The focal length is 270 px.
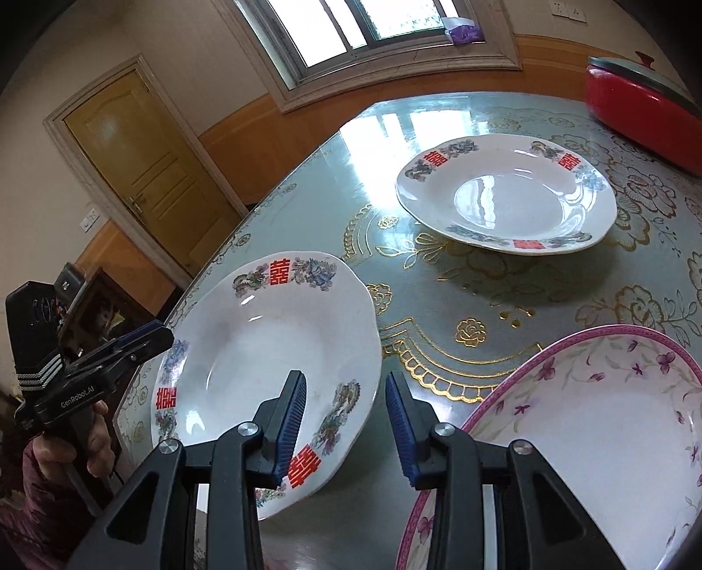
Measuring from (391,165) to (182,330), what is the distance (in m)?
0.326

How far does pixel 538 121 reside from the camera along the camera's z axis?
0.961 feet

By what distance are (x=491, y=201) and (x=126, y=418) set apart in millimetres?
487

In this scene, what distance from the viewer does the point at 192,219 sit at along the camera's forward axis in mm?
2092

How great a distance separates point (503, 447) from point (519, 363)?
3.29 inches

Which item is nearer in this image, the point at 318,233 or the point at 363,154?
the point at 318,233

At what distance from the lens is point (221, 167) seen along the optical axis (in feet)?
6.832

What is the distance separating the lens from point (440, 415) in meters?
0.137

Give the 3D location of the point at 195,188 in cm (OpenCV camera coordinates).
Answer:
(-138.6, -108.0, 203.4)

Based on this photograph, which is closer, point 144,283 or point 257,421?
point 257,421

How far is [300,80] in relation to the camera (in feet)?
4.071

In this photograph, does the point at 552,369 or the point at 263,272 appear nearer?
the point at 552,369

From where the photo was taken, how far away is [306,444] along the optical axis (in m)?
0.127

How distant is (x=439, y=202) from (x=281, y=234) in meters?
0.196

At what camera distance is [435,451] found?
72mm

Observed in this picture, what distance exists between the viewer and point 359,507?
120 mm

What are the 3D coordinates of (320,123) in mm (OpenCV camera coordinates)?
(-156, -1113, 1375)

